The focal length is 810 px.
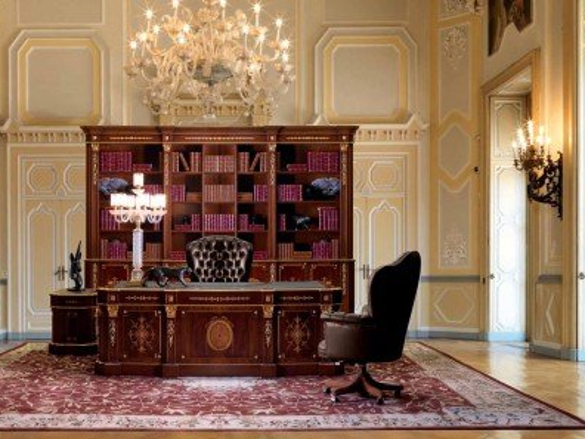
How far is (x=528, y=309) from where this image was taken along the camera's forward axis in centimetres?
1138

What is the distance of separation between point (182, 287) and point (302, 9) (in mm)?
5958

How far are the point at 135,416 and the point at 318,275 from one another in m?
5.26

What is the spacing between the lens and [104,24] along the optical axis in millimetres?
11782

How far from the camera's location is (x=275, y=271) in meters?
10.8

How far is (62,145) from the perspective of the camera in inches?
458

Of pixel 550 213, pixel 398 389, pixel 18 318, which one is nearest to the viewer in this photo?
pixel 398 389

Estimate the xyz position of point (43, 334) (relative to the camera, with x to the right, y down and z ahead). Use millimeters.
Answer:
(-3656, 1698, 11626)

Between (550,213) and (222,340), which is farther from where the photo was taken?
(550,213)

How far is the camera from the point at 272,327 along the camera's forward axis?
7.69m

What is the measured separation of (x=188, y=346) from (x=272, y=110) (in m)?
5.19

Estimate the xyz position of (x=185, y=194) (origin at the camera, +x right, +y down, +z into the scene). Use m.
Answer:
(-1.44, -0.34, 10.79)

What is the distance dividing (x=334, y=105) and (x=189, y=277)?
4.54m

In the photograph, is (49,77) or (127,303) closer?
(127,303)

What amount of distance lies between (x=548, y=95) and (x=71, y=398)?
20.6 feet

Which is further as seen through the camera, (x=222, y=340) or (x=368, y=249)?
(x=368, y=249)

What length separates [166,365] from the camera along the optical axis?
755 centimetres

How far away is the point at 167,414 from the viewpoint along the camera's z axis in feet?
19.4

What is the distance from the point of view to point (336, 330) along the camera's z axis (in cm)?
649

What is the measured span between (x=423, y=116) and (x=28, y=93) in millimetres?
5824

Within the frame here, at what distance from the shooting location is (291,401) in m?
6.49

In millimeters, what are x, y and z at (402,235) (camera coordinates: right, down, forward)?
(1612, 240, 12107)

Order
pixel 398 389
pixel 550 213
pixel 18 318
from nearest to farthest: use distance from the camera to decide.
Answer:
pixel 398 389
pixel 550 213
pixel 18 318
